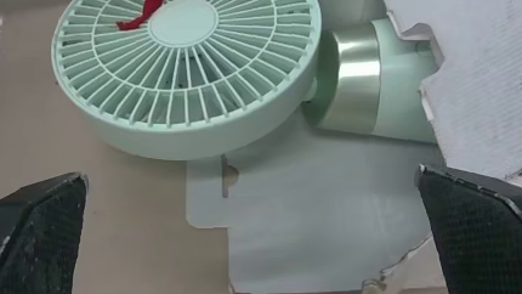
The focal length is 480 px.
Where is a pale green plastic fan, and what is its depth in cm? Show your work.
Position in the image: (193, 84)
Endpoints: (52, 52), (315, 52)
Size in pixels = 315 - 52 = 263 px
Physical size ~ 13.7 cm
Depth = focal length * physical size / size in pixels = 480 * 13.7 / 263 = 25.0 cm
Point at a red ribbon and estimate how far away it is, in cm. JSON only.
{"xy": [153, 1], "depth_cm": 26.9}
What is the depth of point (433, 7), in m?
0.225
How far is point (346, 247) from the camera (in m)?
0.253
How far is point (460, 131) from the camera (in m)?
0.191
